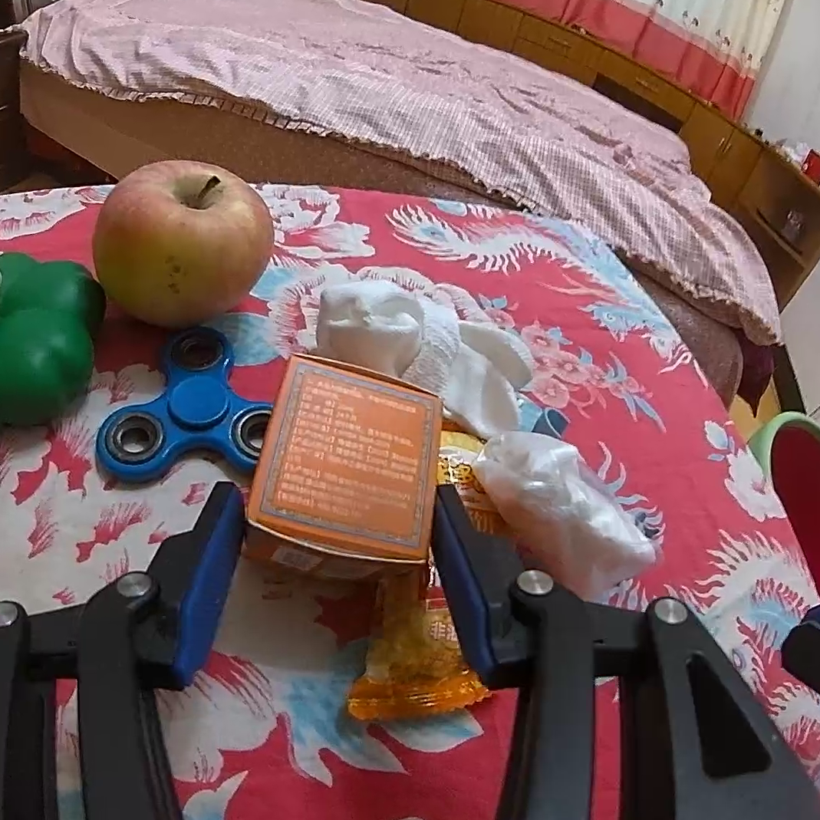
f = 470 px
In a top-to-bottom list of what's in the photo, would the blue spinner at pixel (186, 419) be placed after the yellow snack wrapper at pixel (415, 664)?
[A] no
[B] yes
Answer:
A
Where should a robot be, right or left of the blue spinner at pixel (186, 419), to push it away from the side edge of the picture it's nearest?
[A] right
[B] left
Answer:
B
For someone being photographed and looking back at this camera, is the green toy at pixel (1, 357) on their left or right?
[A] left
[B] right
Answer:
B
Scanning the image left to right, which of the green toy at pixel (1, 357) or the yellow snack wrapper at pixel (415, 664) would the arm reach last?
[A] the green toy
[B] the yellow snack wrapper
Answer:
B
